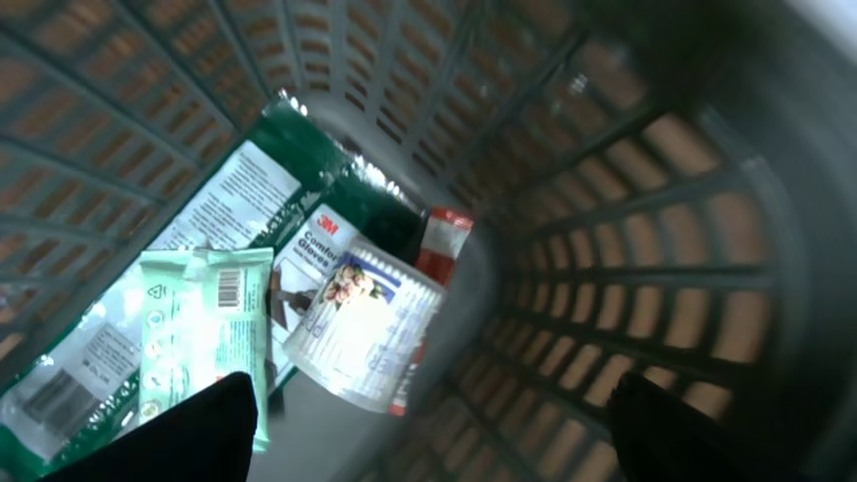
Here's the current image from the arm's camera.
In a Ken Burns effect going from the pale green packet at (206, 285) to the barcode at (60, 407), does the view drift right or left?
left
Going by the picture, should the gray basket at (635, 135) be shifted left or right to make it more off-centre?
right
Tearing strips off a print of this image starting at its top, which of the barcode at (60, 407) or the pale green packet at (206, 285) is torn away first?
the pale green packet
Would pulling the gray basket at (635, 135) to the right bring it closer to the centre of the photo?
no
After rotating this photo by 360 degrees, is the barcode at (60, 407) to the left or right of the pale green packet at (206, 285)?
left
